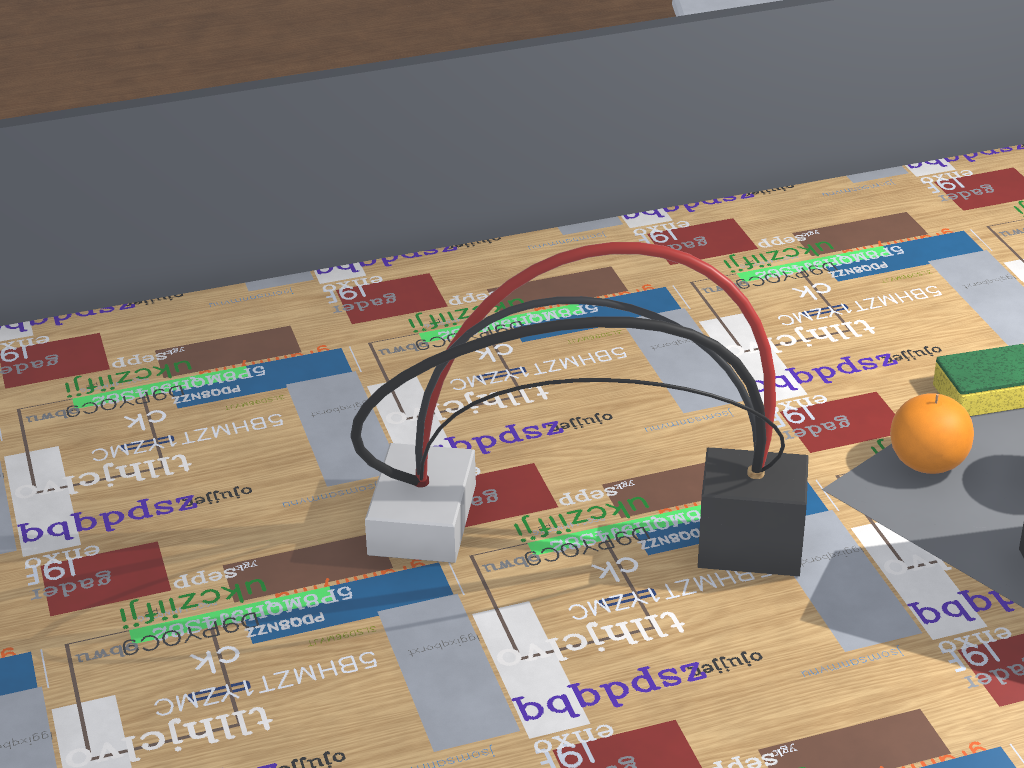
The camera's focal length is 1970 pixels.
Looking at point 63,84 and point 139,621, the camera sits closer to point 139,621.
Point 990,360 lies at roughly 2.06 m from the camera.
From where the picture was taken, the sponge @ 983,379 is about 2.03 m away.
